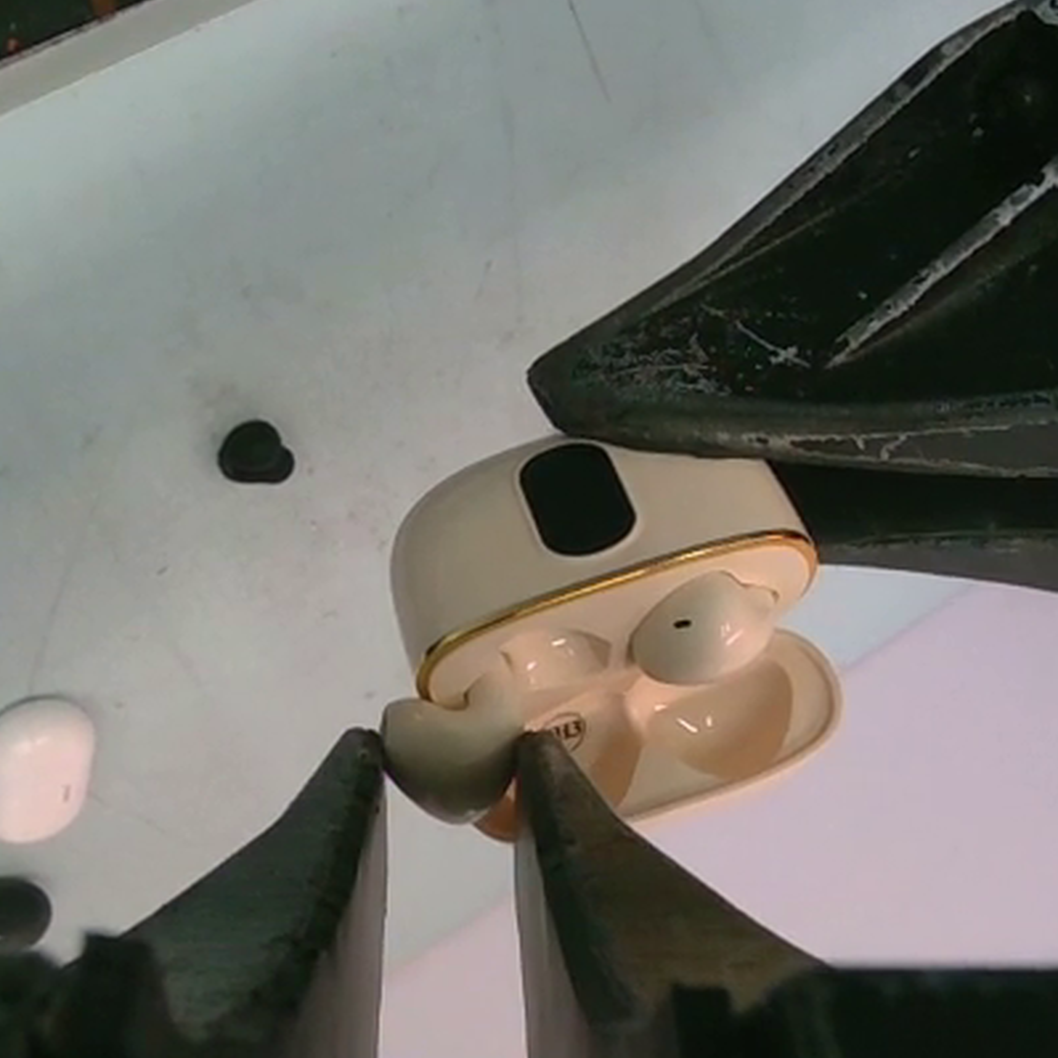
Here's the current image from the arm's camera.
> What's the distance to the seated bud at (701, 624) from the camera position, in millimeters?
142
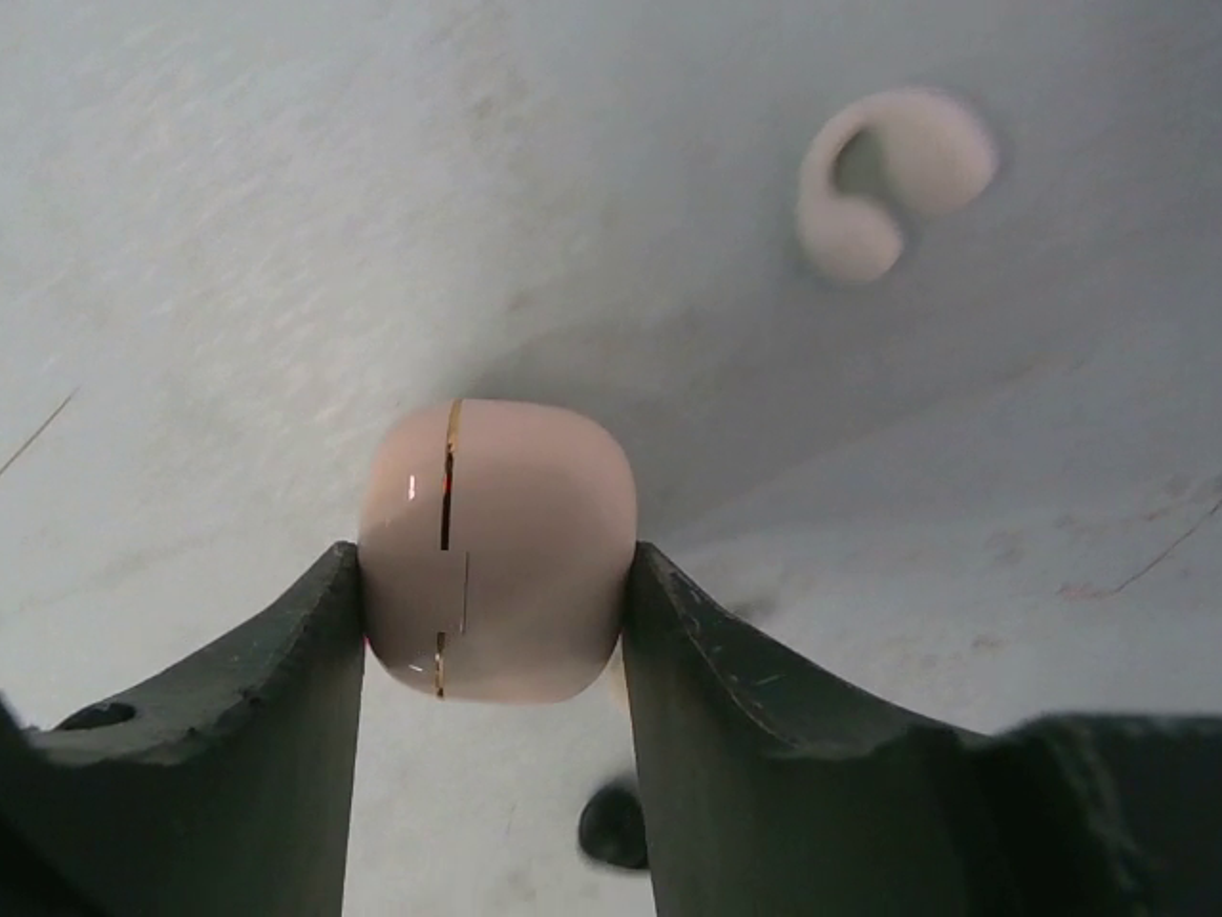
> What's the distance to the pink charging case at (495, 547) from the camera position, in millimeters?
123
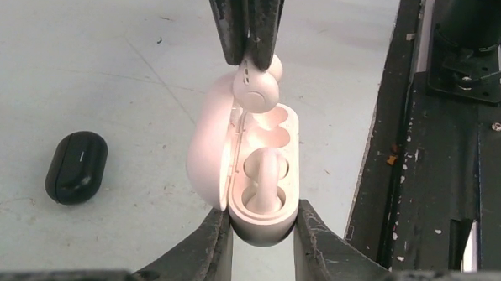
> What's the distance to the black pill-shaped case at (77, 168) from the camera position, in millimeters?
274
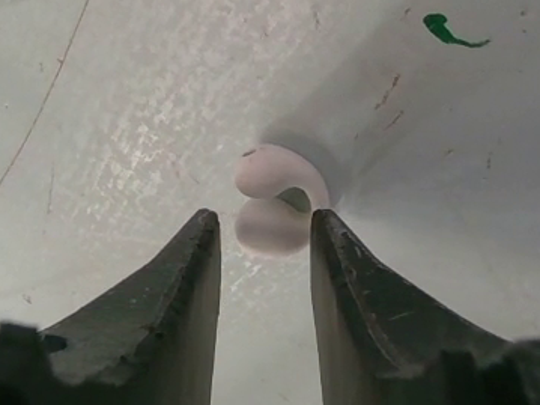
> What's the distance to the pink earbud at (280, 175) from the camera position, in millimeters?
153
